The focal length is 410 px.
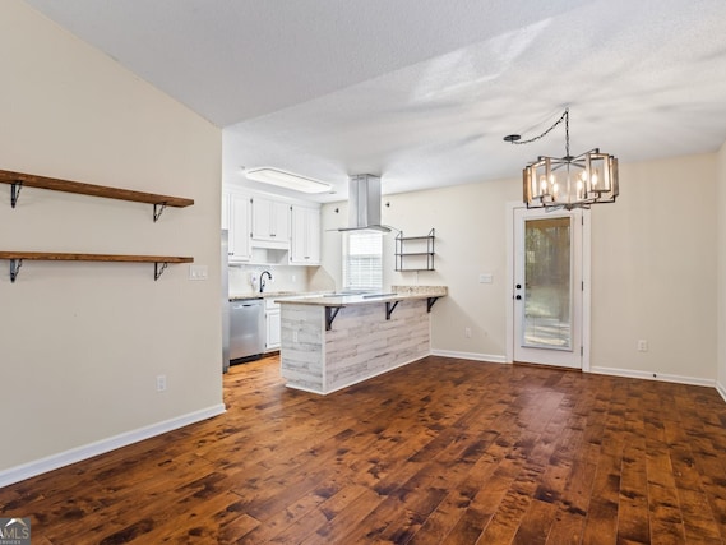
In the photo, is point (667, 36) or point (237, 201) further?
point (237, 201)

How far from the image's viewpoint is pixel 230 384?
170 inches

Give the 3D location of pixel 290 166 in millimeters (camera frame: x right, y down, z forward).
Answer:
(-839, -1219, 4668)

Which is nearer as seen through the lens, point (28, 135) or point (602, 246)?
point (28, 135)

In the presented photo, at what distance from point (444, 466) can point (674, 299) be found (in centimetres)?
349

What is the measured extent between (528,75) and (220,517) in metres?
3.15

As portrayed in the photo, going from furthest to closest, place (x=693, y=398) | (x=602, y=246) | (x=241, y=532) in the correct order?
1. (x=602, y=246)
2. (x=693, y=398)
3. (x=241, y=532)

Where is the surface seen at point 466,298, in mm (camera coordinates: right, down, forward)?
(1419, 351, 5611)

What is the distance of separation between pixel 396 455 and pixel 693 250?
388 centimetres

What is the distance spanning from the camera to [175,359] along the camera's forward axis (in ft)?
10.4

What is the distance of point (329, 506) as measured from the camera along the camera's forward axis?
6.79ft

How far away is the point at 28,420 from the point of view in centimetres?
241

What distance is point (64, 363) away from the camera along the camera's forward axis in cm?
257

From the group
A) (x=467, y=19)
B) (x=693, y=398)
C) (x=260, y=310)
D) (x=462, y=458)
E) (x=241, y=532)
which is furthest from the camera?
(x=260, y=310)

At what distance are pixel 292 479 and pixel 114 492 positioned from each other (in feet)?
3.17

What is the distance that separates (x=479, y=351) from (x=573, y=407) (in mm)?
1940

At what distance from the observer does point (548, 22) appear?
218 centimetres

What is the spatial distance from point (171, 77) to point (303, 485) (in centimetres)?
287

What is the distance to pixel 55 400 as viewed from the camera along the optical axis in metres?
2.52

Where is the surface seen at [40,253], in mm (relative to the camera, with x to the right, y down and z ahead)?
(-1935, -114, 2408)

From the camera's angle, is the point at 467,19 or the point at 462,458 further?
the point at 462,458

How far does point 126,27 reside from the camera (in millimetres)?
2497

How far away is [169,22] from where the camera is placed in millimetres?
2409
